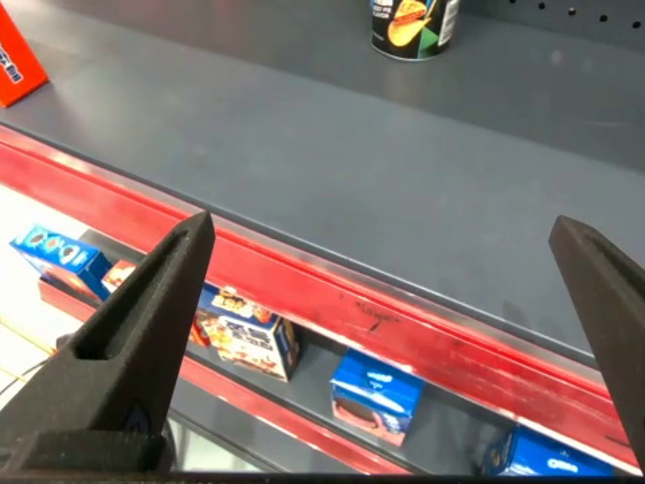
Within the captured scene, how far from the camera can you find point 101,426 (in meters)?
0.070

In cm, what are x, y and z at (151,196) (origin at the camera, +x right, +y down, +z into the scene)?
(-11.3, -3.0, 30.2)

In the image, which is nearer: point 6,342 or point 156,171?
point 156,171

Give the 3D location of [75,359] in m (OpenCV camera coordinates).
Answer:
(-0.042, 0.020, 0.078)

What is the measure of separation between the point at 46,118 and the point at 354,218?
0.249 meters

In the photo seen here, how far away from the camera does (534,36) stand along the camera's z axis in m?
0.395

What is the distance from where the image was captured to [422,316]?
23.2 cm

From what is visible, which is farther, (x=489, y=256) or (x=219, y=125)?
(x=219, y=125)

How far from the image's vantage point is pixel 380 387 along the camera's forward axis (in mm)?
438

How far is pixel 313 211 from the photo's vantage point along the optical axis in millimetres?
292

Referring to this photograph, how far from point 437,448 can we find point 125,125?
18.26 inches

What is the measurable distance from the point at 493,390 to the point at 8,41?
40.8 cm

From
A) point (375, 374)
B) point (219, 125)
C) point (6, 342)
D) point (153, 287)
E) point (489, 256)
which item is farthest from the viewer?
point (6, 342)

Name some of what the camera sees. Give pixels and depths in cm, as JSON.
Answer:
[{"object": "shelf", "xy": [465, 175], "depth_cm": 30.4}]

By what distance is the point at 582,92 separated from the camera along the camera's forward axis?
13.95 inches

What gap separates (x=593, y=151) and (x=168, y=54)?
0.355 meters

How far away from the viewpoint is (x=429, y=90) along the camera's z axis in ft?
1.172

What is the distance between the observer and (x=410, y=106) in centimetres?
34.6
